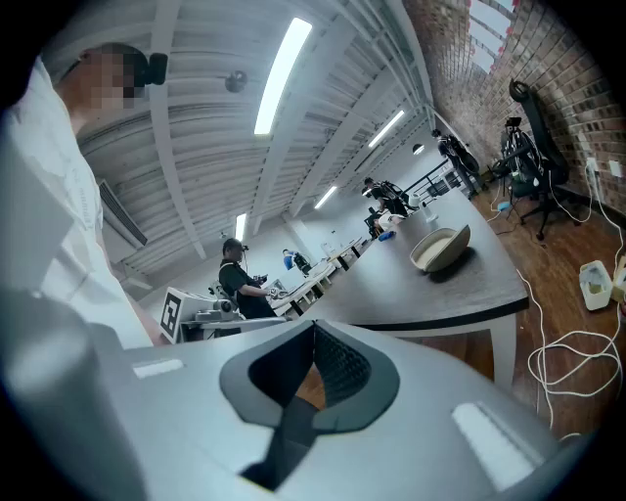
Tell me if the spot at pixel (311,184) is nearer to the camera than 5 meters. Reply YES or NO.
YES
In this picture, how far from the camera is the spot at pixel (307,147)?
It's 294.9 centimeters away.
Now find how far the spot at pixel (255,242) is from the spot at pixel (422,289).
About 477.7 centimeters, straight-line.
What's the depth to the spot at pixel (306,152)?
Somewhere near 308.6 centimeters.
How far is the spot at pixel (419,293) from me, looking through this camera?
The depth is 30.3 centimeters.
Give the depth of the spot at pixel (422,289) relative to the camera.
Maybe 30.7 centimeters.
